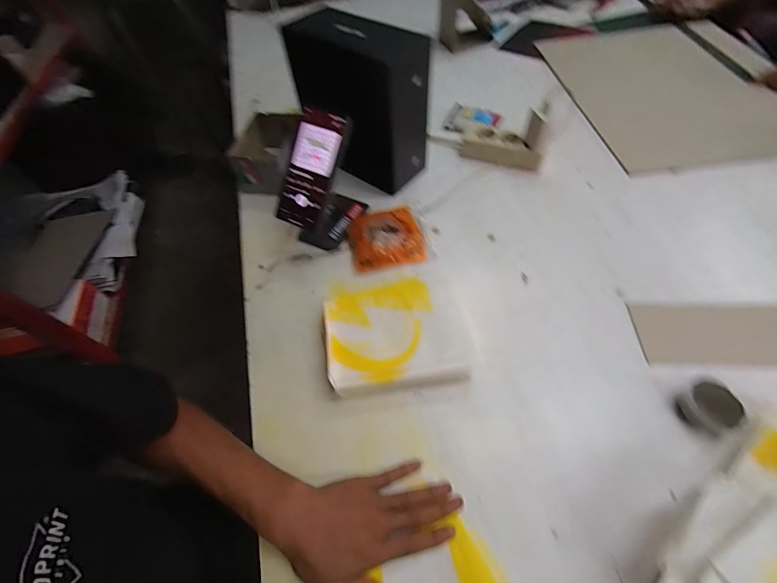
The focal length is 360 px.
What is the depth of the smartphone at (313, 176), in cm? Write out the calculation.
Opposite edges: (330, 113), (292, 224)
True size parallel to the image plane ≈ 16.9 cm
Apparent size = √((330 − 292)² + (224 − 113)²) = 117 px
Distance from the camera = focal length × true size / apparent size = 360 × 16.9 / 117 = 52.0 cm
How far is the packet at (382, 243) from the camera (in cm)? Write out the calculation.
Opposite edges: (350, 249), (422, 233)
True size parallel to the image plane ≈ 12.1 cm
Apparent size = √((422 − 350)² + (249 − 233)²) = 74 px
Distance from the camera = focal length × true size / apparent size = 360 × 12.1 / 74 = 58.9 cm
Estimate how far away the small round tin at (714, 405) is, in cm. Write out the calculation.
Opposite edges: (694, 382), (727, 432)
True size parallel to the image plane ≈ 6.9 cm
Apparent size = √((727 − 694)² + (432 − 382)²) = 60 px
Distance from the camera = focal length × true size / apparent size = 360 × 6.9 / 60 = 41.4 cm
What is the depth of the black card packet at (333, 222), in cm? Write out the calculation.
Opposite edges: (353, 199), (314, 246)
True size parallel to the image plane ≈ 10.9 cm
Apparent size = √((353 − 314)² + (246 − 199)²) = 61 px
Distance from the camera = focal length × true size / apparent size = 360 × 10.9 / 61 = 64.3 cm
